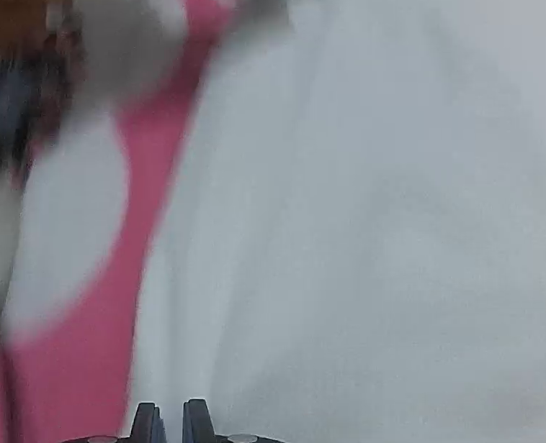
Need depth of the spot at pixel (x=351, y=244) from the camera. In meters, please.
around 0.166 meters

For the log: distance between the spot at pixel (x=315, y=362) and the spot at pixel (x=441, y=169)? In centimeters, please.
around 7.9 centimeters

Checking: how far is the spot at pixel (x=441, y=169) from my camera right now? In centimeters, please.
around 17.9 centimeters

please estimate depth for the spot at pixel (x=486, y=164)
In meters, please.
around 0.178 meters

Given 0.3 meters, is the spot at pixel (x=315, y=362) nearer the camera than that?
yes

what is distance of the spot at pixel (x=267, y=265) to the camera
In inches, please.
around 6.5 inches

